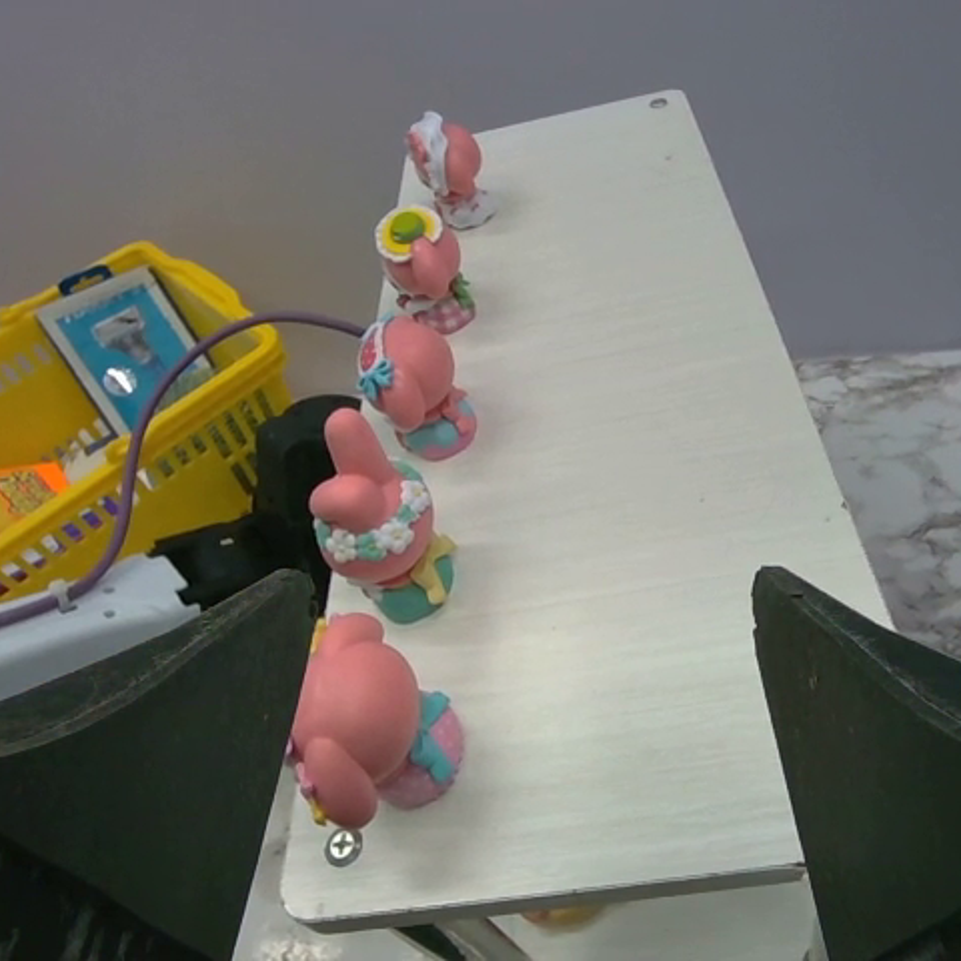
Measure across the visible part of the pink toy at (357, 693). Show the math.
Physical span ≈ 6.1 cm
Edges: (330, 619), (399, 807)
Span in the image = sqrt((399 - 330)^2 + (807 - 619)^2) = 200 px
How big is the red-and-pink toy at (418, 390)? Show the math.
Physical span ≈ 6.3 cm
Edges: (378, 323), (456, 452)
Span in the image = sqrt((456 - 378)^2 + (452 - 323)^2) = 151 px
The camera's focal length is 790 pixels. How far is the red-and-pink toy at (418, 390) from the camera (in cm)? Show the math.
Depth = focal length * physical span / span in the image = 790 * 6.3 / 151 = 33.0 cm
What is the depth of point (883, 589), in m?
0.65
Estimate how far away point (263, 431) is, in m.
0.47
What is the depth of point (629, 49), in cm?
64.4
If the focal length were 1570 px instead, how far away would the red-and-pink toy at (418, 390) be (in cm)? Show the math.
Depth = focal length * physical span / span in the image = 1570 * 6.3 / 151 = 65.5 cm
